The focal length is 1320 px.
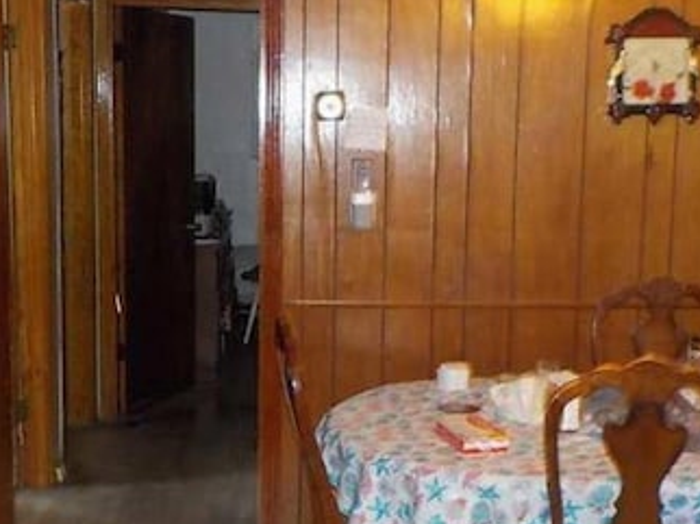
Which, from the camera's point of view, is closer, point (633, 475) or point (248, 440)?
point (633, 475)

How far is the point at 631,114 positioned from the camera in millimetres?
4141

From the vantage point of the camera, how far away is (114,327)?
258 inches

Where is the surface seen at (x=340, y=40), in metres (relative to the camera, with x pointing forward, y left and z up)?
(4.08, 0.03, 0.67)

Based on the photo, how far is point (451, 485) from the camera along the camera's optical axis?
2.88m

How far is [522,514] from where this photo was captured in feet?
9.44

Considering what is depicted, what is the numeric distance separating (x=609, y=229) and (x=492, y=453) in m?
1.39

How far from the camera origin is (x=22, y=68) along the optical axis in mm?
5220

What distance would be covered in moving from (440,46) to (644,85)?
0.64m

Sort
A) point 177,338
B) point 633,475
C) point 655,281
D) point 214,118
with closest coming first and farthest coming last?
1. point 633,475
2. point 655,281
3. point 177,338
4. point 214,118

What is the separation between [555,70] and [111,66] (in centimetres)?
294

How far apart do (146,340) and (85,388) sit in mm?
532

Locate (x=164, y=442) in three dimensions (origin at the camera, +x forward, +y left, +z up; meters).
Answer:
(6.16, 0.87, -0.84)

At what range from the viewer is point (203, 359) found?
7.87 metres

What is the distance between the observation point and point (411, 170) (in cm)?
414

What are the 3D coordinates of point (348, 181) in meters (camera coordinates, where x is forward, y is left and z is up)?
(4.13, 0.00, 0.25)

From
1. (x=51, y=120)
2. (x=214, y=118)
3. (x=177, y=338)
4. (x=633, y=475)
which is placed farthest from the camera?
(x=214, y=118)

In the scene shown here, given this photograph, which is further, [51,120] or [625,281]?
[51,120]

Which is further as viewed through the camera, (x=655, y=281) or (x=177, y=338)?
(x=177, y=338)

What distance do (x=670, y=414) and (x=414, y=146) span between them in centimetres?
134

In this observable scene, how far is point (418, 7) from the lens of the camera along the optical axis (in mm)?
4082

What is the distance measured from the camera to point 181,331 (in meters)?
7.34

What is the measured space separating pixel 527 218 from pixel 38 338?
217cm
